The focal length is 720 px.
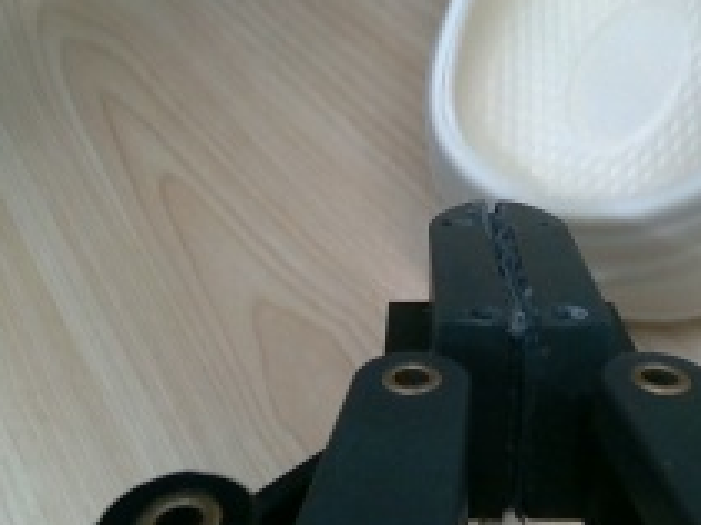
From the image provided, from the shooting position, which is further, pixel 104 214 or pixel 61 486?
pixel 104 214

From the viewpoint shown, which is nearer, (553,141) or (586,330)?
(586,330)

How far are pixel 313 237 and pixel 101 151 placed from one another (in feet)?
0.29

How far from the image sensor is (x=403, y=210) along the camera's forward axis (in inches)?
7.67

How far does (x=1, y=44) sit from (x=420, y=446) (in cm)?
28.6

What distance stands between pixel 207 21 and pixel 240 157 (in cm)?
6.5

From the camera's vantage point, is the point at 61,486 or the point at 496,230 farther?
the point at 61,486

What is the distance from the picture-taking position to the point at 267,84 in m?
0.23

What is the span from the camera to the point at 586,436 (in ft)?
0.25

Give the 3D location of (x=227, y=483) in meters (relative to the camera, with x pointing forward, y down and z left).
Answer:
(0.063, 0.018, 0.010)

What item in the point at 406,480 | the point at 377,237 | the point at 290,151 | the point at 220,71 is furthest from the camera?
the point at 220,71

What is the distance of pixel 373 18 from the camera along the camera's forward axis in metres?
0.23

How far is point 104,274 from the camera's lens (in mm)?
221

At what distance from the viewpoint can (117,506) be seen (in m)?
0.06

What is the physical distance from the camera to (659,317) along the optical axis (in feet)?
0.51

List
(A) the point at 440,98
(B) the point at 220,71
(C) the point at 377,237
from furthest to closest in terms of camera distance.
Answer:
(B) the point at 220,71
(C) the point at 377,237
(A) the point at 440,98

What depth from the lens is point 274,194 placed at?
21.3 cm

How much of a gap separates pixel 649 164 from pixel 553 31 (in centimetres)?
4.4

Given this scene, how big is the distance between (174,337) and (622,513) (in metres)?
0.15

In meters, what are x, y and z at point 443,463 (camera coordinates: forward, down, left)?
(0.061, 0.017, -0.008)

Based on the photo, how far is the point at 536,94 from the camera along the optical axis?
160 mm

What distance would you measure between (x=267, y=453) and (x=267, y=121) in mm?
102

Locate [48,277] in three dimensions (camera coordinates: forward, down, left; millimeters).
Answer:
(229, 4, 90)
